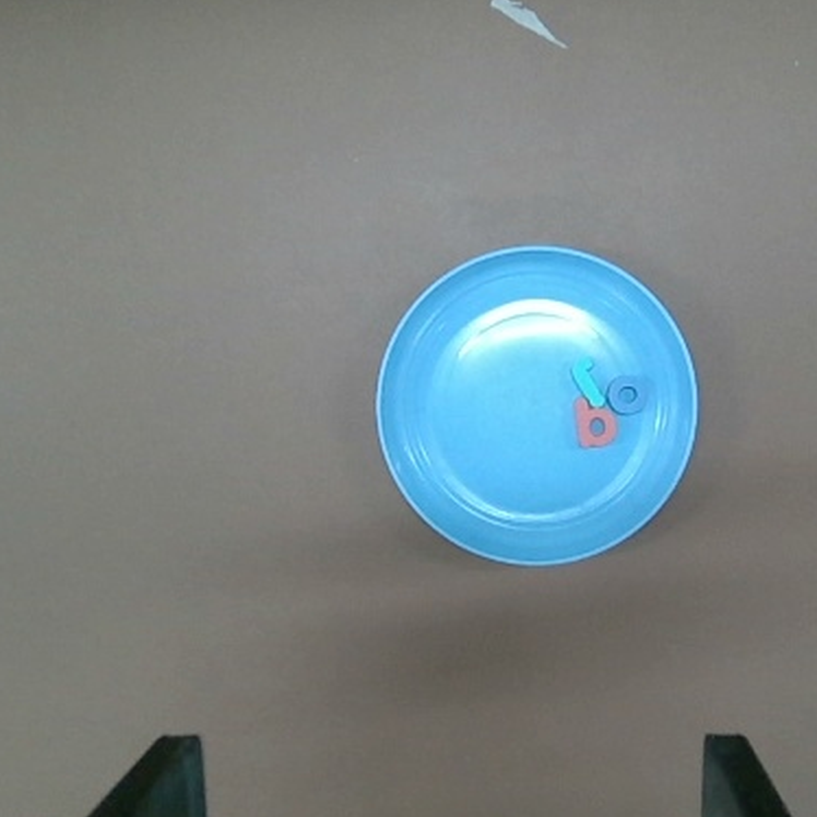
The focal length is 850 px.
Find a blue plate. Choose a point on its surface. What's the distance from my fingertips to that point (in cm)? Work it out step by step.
Where the fingertips would meet: at (456, 753), depth ≈ 16.4 cm
Blue plate: at (538, 379), depth ≈ 53.7 cm
Ahead = object depth - fingertip depth = 53.7 - 16.4 = 37.3 cm
Right of the fingertips ≈ 2.9 cm
Down from the fingertips ≈ -9.7 cm
Straight-line distance = √(ahead² + right² + down²) = √(37.3² + 2.9² + (-9.7)²) = 38.6 cm
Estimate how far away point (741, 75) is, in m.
0.524
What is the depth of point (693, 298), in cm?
53.9
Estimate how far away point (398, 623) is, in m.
0.559
